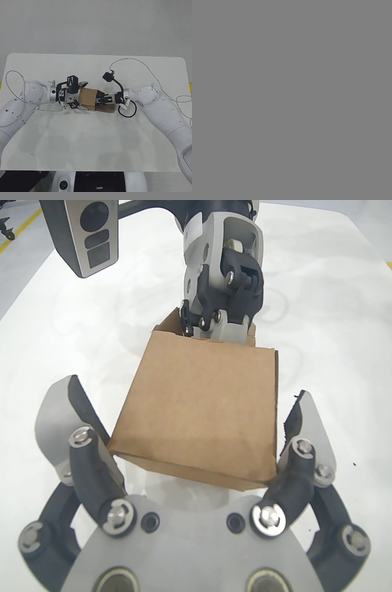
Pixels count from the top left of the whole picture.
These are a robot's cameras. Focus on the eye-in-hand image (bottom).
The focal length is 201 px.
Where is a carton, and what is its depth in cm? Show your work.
Pixel: (200, 403)
Edges: (124, 401), (276, 409)
Span in pixels = sqrt((276 - 124)^2 + (409 - 401)^2) = 152 px
Actual span: about 7.9 cm
Distance = focal length * actual span / span in pixels = 201 * 7.9 / 152 = 10.4 cm
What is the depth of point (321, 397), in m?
0.198
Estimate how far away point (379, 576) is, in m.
0.123
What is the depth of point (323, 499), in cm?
7.5
